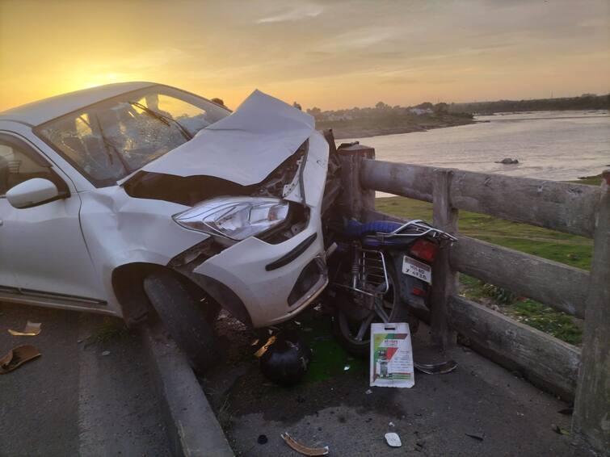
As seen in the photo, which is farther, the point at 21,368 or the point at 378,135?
the point at 378,135

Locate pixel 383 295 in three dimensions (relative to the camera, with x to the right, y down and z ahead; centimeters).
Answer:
(58, 50, 349)

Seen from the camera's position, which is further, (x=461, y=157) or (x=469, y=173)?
(x=461, y=157)

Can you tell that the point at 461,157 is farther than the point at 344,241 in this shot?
Yes

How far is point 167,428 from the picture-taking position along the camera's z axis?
111 inches

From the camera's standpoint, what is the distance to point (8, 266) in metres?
4.18

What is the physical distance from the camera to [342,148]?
4293 mm

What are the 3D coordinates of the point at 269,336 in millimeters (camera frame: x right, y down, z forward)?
(-258, 782, 3424)

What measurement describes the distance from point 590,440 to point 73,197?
139 inches

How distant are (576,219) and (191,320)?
2291 mm

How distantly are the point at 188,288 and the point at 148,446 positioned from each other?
1.00 meters

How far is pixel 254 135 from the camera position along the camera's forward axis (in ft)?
12.4

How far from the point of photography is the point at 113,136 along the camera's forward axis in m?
3.94

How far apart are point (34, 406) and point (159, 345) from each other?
0.92 metres

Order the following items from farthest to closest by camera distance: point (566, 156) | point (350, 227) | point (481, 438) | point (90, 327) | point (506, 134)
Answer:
point (506, 134), point (566, 156), point (90, 327), point (350, 227), point (481, 438)

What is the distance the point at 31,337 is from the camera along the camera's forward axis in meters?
4.51

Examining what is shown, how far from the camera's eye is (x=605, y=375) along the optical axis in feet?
6.65

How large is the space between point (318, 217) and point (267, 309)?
75cm

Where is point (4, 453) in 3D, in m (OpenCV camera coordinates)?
(-1.81, 1.35, 2.84)

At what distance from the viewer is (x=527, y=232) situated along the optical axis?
7.50m

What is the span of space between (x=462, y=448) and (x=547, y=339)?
0.78m

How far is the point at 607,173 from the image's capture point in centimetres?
191

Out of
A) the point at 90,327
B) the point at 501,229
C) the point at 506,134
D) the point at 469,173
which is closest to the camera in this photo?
the point at 469,173
